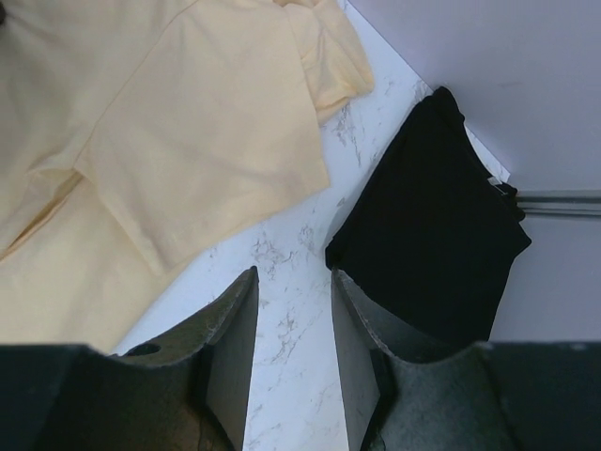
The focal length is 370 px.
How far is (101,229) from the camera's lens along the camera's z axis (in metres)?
0.277

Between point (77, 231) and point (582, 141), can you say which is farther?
point (582, 141)

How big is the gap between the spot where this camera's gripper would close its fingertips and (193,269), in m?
0.189

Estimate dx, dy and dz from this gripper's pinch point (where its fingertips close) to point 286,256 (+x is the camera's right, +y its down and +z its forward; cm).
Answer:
(-1.0, 0.9, 20.7)

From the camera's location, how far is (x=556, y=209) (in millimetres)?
495

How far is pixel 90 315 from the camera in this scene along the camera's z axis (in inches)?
11.05

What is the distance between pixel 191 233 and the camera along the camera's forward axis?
12.29 inches

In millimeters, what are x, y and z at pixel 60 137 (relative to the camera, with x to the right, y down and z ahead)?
(-166, -62, 252)

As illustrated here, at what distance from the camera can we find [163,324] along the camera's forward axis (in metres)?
0.307

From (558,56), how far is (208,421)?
0.387m

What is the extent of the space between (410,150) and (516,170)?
20.7cm

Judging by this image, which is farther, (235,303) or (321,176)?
(321,176)

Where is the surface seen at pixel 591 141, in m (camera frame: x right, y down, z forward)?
(0.307, -0.089, 0.382)

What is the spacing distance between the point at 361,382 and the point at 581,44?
0.351m

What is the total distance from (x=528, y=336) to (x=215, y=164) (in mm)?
430

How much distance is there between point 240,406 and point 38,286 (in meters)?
0.226

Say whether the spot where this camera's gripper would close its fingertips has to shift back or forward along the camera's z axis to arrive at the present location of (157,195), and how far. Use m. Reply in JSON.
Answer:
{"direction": "forward", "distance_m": 0.148}

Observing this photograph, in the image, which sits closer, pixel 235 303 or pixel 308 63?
pixel 235 303

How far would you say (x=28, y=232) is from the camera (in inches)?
9.77

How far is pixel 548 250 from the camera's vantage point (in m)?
0.487

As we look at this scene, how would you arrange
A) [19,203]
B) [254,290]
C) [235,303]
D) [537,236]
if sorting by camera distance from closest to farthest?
1. [235,303]
2. [254,290]
3. [19,203]
4. [537,236]

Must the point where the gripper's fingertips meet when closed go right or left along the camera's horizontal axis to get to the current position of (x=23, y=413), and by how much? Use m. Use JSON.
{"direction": "left", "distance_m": 0.021}

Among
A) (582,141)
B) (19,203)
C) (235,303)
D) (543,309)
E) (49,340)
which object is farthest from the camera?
(543,309)

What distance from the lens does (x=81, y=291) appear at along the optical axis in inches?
10.88

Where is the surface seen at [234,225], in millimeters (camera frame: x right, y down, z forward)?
(-58, -1, 329)

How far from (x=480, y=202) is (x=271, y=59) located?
28.8 centimetres

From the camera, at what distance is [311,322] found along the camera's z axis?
0.375m
